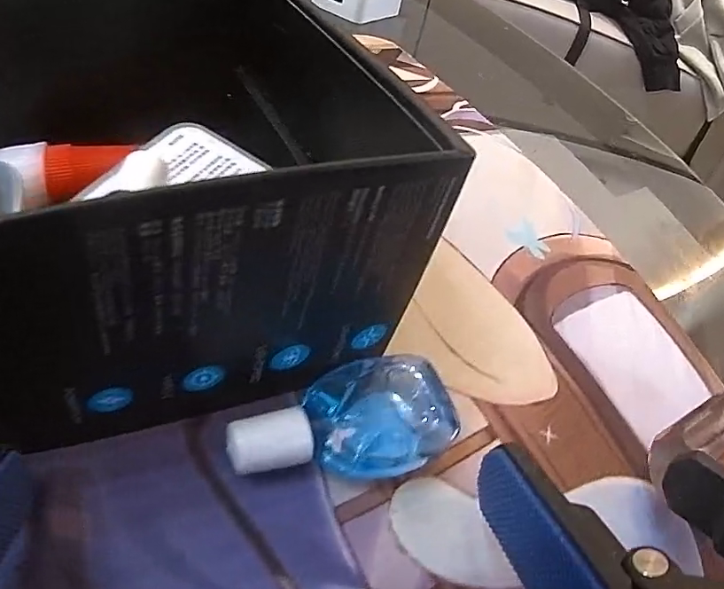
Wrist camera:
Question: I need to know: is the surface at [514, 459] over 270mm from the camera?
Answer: no

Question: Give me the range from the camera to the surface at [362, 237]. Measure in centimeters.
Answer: roughly 10.4cm

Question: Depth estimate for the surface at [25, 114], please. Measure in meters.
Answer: roughly 0.153m

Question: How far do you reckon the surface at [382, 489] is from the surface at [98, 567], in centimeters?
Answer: roughly 7.1cm

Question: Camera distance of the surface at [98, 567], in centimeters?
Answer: roughly 9.9cm

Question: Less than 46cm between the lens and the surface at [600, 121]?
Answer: yes

